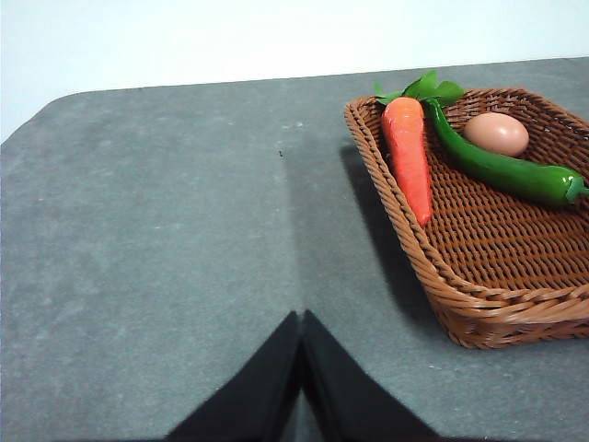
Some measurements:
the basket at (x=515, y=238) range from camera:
0.31 m
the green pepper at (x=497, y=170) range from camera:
0.36 m
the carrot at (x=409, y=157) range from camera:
0.36 m
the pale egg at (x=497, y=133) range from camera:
0.39 m
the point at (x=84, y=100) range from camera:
0.66 m
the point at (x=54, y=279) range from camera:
0.32 m
